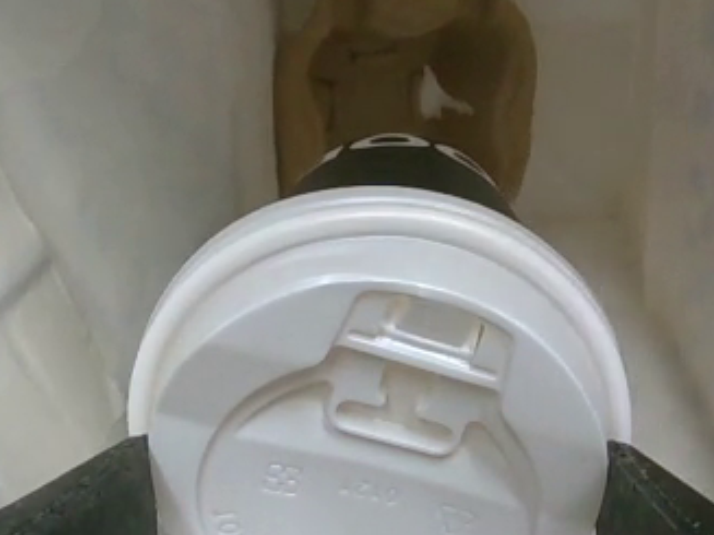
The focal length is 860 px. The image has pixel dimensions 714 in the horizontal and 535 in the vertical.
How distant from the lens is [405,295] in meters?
0.13

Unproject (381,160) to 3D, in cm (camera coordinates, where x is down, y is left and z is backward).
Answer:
(-2.2, -0.5, -18.6)

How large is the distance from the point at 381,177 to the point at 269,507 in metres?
0.07

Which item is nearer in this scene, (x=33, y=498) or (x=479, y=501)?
(x=33, y=498)

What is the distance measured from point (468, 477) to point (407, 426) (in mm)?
14

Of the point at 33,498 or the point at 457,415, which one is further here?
the point at 457,415

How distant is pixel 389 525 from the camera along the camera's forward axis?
14.5cm

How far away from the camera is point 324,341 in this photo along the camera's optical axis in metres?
0.13

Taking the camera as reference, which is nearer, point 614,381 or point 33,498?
point 33,498

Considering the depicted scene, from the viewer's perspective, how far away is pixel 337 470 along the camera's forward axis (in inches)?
5.59

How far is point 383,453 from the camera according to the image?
140 millimetres

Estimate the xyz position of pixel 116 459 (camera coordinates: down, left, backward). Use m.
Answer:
(0.029, 0.037, -0.131)

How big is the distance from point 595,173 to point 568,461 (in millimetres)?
192

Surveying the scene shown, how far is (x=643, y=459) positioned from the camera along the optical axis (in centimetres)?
12.8

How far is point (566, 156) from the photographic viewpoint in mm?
307

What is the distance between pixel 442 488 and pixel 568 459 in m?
0.02

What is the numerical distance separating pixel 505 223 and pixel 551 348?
0.82 inches

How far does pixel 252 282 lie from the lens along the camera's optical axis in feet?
0.43

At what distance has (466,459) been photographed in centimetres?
13.9

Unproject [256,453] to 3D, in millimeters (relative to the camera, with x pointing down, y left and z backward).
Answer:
(31, 17, -141)
